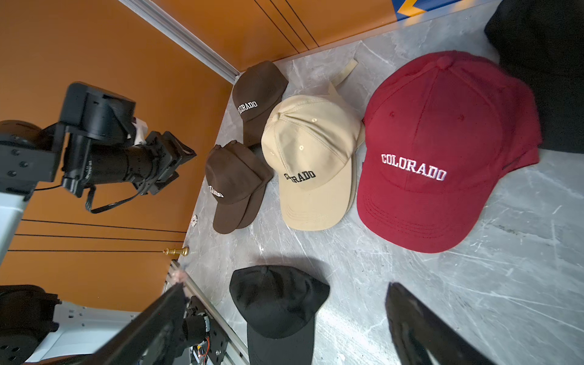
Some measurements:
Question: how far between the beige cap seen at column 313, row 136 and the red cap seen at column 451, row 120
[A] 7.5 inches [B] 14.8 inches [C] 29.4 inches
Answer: A

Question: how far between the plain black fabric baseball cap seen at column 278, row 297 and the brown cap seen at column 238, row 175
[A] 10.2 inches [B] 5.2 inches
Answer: A

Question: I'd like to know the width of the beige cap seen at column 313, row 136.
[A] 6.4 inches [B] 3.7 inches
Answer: A

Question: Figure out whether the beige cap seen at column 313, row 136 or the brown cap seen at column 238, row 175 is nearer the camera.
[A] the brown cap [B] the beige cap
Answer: B

